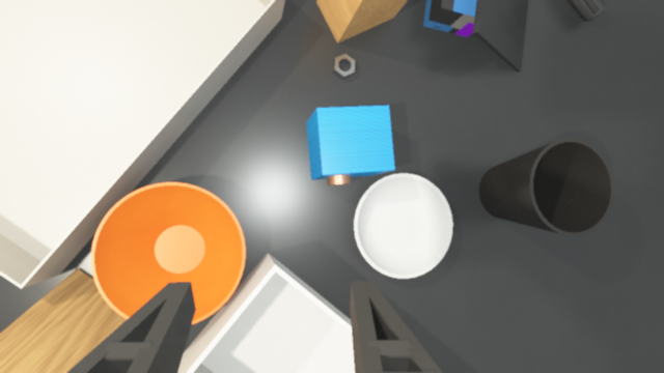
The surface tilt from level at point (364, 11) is 90 deg.
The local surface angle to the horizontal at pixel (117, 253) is 56 deg.
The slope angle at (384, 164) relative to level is 0 deg.
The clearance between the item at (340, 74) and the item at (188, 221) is 16.3 centimetres.
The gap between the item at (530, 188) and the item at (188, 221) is 23.0 centimetres.
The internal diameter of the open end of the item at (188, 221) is 10.6 centimetres.
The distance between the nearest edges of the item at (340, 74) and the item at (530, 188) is 16.6 centimetres.
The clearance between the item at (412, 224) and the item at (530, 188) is 4.3 centimetres.
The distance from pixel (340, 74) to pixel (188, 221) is 19.2 centimetres.
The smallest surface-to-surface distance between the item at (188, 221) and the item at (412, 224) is 10.0 centimetres.
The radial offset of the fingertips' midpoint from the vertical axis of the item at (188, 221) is 6.1 centimetres.
